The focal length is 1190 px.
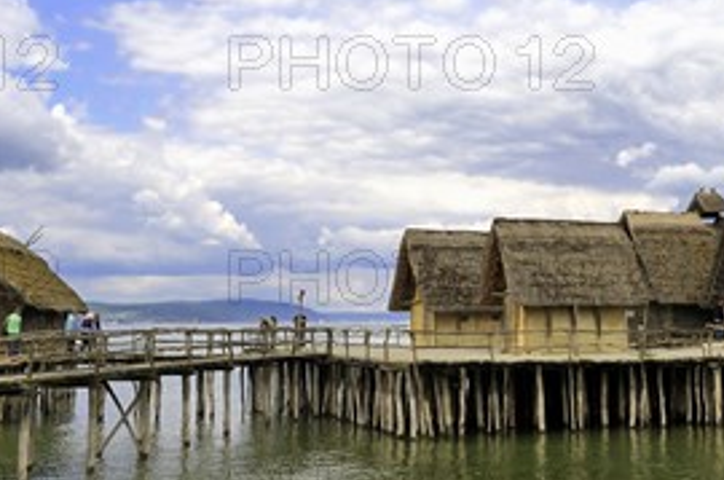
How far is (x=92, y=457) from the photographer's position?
29003 mm

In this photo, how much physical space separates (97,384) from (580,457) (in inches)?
463

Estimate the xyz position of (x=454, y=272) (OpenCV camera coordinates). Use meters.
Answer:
(3.12, 1.08, 39.87)

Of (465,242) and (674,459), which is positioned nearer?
(674,459)

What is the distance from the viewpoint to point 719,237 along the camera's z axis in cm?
4036

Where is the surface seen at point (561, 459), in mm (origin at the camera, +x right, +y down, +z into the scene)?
(4915, 5383, 29325)

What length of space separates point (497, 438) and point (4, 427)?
1564 centimetres

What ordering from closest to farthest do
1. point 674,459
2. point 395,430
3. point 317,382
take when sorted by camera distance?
point 674,459 → point 395,430 → point 317,382

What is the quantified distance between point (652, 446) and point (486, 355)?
5843 millimetres

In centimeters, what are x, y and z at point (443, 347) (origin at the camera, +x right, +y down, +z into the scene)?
(243, 314, 3524)

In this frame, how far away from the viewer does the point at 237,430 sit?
3915 cm

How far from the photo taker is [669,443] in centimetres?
3147

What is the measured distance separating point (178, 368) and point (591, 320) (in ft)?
42.9

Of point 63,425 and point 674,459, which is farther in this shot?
point 63,425

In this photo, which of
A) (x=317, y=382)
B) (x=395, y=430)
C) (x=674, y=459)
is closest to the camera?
(x=674, y=459)

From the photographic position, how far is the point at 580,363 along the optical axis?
32.9 m

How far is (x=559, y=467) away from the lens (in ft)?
92.5

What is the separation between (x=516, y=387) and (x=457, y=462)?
7.14 metres

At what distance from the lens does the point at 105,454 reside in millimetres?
33127

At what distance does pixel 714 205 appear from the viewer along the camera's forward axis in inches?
1837

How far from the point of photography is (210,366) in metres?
33.9

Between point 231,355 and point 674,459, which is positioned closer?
point 674,459

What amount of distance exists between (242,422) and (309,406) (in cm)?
227
